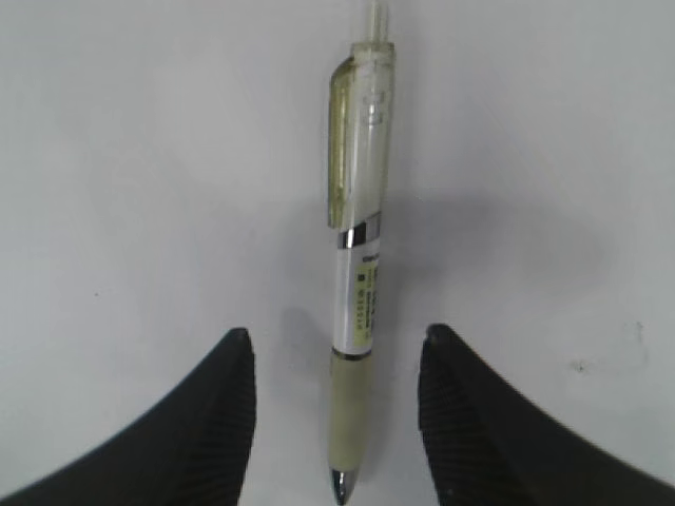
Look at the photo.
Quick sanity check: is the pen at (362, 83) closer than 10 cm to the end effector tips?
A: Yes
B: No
A: Yes

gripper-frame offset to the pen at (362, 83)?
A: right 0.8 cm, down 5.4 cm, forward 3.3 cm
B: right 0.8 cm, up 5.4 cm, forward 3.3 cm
B: right 0.8 cm, up 5.4 cm, forward 3.3 cm

